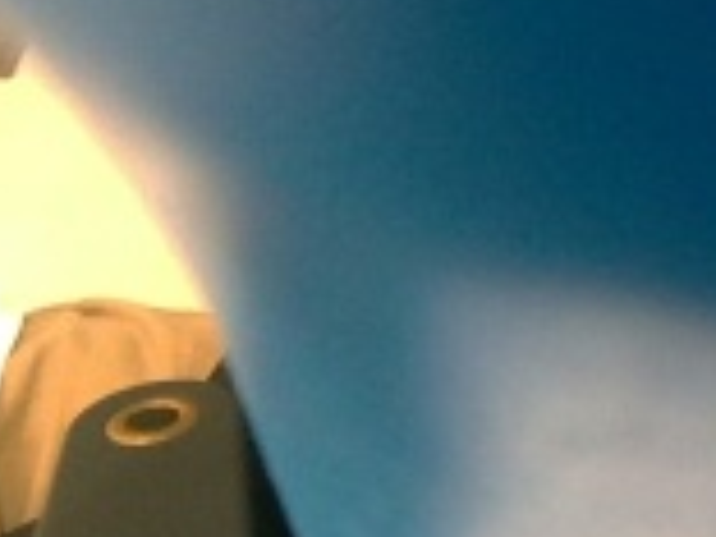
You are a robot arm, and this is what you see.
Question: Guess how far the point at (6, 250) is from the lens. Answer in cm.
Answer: approximately 112.7 centimetres

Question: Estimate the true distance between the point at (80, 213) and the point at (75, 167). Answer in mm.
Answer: approximately 69 millimetres

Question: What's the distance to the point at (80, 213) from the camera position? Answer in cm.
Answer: approximately 113.8 centimetres

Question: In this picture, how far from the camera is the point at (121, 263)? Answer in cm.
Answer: approximately 109.2 centimetres

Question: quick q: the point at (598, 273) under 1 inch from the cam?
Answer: no

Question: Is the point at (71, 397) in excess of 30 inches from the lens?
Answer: no

